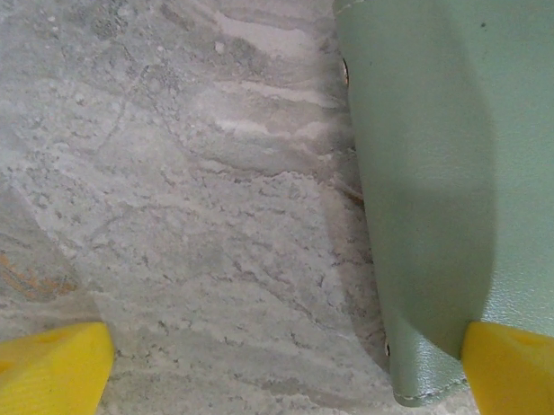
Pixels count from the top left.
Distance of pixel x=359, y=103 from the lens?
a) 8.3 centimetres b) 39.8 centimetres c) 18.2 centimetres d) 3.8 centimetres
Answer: a
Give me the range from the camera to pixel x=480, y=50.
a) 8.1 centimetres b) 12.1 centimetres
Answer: a
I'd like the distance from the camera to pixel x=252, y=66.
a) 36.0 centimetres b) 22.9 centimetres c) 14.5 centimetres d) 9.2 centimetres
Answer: d
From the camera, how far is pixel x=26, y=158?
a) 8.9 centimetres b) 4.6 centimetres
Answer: a
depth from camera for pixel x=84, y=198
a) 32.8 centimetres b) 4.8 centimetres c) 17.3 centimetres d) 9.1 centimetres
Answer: d
